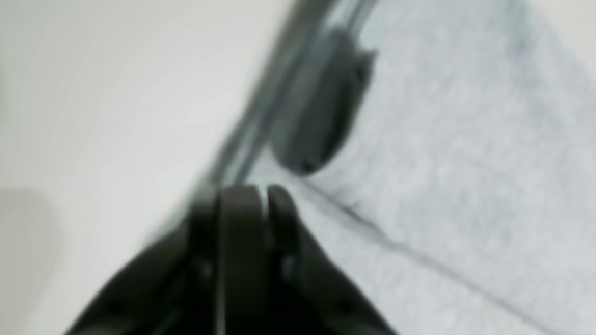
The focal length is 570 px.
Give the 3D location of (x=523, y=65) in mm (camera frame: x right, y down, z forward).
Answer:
(94, -42, 257)

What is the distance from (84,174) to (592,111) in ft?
0.766

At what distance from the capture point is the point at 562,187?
27.4cm

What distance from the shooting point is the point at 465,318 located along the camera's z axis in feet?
0.809

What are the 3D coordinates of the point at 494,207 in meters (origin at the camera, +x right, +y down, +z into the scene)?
(0.083, 0.018, 0.252)

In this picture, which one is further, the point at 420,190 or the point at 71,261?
the point at 420,190

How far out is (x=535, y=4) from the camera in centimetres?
26.1

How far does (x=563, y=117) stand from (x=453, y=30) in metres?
0.075

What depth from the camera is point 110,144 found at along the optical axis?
0.560ft

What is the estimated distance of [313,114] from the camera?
0.670 feet

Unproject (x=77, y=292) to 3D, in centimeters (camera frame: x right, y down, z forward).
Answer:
(-6.8, 3.9, 16.5)

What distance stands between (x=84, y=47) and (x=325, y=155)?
89 millimetres

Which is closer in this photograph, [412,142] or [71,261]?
[71,261]

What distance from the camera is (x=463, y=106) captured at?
24.0 cm

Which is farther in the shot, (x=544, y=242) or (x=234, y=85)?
(x=544, y=242)

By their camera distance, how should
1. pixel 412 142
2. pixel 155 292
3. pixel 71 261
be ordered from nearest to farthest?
pixel 155 292, pixel 71 261, pixel 412 142

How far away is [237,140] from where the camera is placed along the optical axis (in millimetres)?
191

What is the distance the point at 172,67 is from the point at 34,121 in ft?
0.150

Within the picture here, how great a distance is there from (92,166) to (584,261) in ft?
0.774

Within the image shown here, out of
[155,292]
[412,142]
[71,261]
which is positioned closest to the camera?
[155,292]

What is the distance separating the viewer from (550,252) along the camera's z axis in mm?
272

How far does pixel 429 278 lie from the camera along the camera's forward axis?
0.234 m

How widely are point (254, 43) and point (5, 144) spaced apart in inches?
3.40
